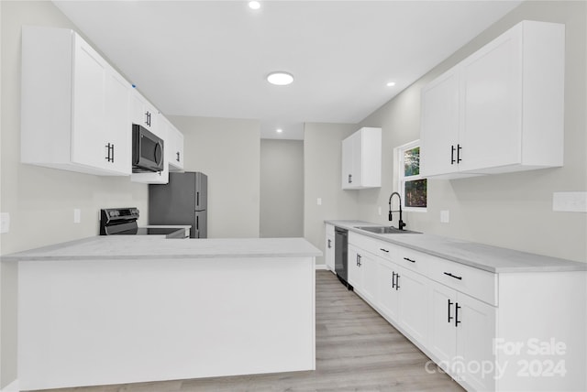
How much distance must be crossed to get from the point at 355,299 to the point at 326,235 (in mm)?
1662

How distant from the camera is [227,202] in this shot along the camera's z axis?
5.02 meters

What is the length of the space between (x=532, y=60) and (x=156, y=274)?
2.75 m

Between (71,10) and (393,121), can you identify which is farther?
(393,121)

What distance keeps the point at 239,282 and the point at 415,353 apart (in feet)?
5.17

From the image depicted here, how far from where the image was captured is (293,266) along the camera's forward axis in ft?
6.66

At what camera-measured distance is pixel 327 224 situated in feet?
16.7

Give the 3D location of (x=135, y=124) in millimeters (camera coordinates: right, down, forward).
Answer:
(-1492, -679, 2721)

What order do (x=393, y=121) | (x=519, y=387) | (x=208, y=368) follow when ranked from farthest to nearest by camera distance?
(x=393, y=121) > (x=208, y=368) > (x=519, y=387)

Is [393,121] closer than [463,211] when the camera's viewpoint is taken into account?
No

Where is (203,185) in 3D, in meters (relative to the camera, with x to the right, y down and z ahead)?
(-1.41, -0.16, 4.49)

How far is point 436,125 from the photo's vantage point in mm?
2516

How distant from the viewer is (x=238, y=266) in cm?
198

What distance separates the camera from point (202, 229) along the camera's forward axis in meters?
4.38

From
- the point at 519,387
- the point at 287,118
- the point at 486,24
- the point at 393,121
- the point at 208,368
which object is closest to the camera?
the point at 519,387

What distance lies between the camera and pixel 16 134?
181 cm

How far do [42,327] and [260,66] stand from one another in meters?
2.84

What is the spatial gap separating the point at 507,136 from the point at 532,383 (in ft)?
4.77

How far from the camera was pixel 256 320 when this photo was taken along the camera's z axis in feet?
6.53

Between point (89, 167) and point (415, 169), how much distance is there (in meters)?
3.44

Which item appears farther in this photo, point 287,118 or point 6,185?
point 287,118

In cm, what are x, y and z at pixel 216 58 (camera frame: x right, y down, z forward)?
(-78, -140, 292)

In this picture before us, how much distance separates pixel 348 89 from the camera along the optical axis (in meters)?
3.72
